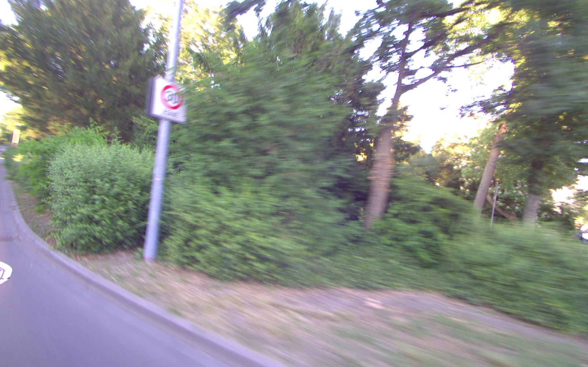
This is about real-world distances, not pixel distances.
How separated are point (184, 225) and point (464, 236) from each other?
5.08 metres

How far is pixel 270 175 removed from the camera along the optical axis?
5634 millimetres

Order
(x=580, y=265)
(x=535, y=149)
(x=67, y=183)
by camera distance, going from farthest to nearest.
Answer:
(x=535, y=149)
(x=67, y=183)
(x=580, y=265)

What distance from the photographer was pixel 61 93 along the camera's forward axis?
43.2ft

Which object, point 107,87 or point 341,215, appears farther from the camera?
point 107,87

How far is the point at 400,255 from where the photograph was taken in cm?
588

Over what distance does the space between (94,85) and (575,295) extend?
1699 centimetres

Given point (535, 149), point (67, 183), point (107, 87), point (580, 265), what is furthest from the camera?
point (107, 87)

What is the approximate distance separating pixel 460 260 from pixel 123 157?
7159mm

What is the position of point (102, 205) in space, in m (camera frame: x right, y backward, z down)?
(-3.22, -5.03, 0.22)

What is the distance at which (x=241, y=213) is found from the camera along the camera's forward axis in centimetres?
458

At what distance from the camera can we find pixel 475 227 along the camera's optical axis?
237 inches

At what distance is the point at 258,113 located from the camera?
5.24m

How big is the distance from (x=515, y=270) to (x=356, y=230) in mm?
2677

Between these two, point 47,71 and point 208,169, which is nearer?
point 208,169

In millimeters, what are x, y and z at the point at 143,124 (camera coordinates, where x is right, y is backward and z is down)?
(-6424, -12790, -2722)

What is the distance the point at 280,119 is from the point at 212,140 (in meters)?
1.21

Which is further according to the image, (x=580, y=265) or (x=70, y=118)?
(x=70, y=118)

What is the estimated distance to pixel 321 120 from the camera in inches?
227

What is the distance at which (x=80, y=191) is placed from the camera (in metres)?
5.11

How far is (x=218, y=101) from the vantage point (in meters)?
4.85

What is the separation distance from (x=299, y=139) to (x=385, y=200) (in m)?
2.37

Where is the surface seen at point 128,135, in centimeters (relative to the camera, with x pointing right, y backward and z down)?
(-840, -1521, -273)
